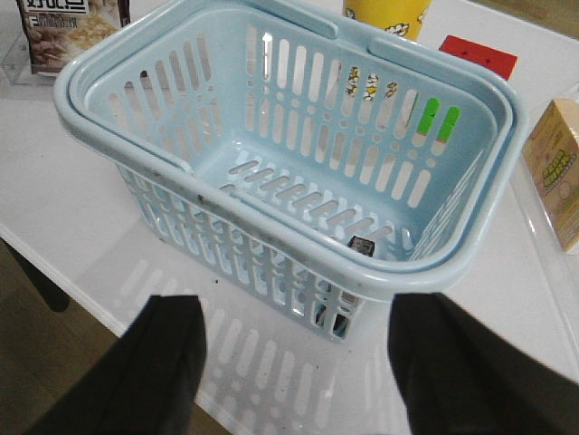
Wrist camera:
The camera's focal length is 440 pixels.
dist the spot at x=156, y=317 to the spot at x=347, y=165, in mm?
401 mm
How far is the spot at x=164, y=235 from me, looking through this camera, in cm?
43.8 cm
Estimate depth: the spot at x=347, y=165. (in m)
0.485 m
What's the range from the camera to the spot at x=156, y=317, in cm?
10.2 cm
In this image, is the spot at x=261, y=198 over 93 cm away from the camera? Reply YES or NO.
NO
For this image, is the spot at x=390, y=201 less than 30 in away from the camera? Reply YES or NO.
YES
